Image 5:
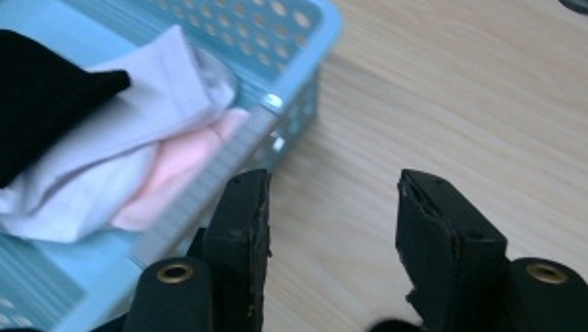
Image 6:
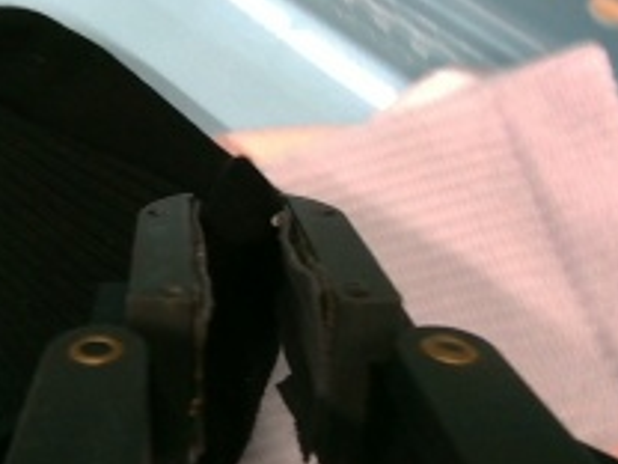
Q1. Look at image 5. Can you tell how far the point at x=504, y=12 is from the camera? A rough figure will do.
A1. 307 mm

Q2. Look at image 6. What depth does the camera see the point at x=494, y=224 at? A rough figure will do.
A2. 134 mm

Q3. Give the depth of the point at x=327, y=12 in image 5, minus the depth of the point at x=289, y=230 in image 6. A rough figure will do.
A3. 104 mm

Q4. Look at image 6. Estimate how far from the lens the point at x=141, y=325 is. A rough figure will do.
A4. 73 mm

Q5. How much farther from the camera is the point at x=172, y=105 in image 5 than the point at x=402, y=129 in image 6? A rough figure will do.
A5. 111 mm

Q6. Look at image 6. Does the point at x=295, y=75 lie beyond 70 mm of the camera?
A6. Yes

